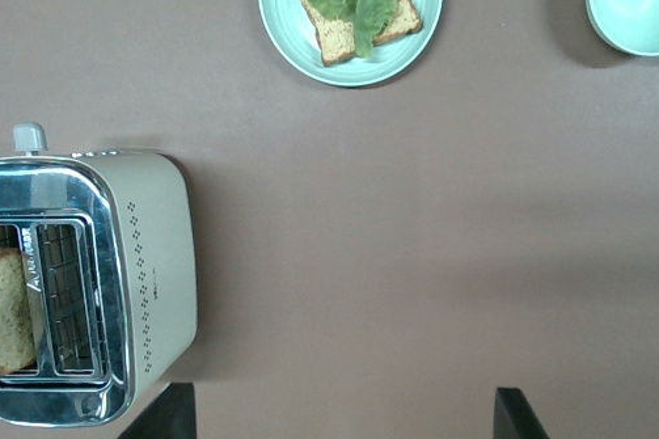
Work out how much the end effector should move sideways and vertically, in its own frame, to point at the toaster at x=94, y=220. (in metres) left: 0.234, up: 0.040
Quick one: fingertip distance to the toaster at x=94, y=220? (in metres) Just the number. 0.365
